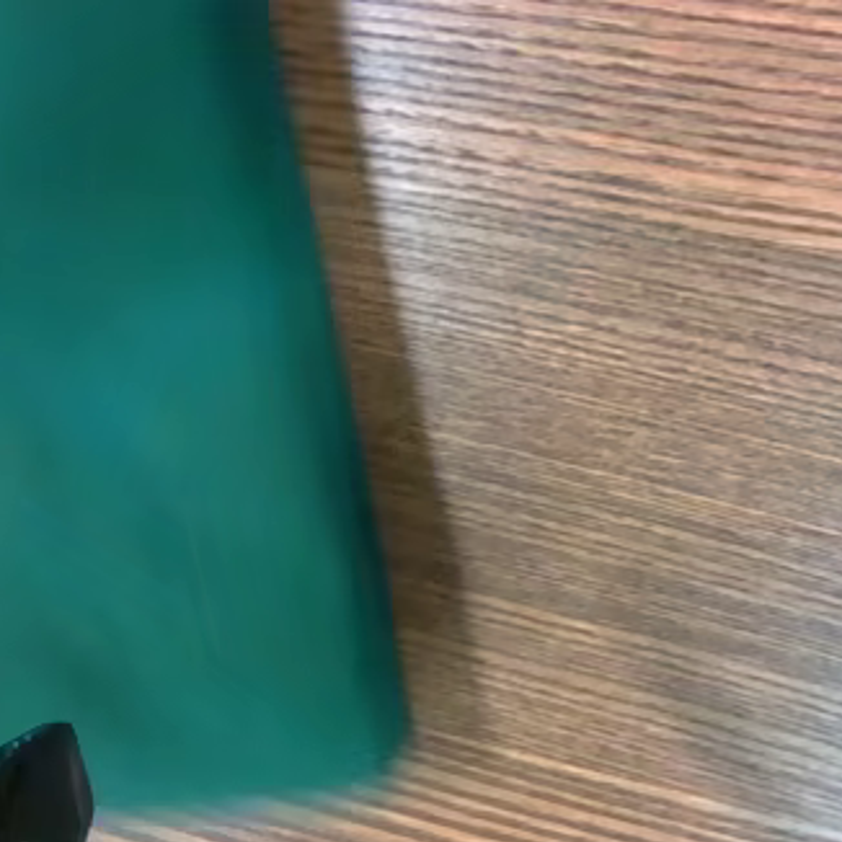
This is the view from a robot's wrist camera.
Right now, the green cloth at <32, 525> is 5.8 inches from the gripper tips.
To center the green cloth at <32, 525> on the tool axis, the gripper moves 4.3 inches to the left and 0.9 inches down.
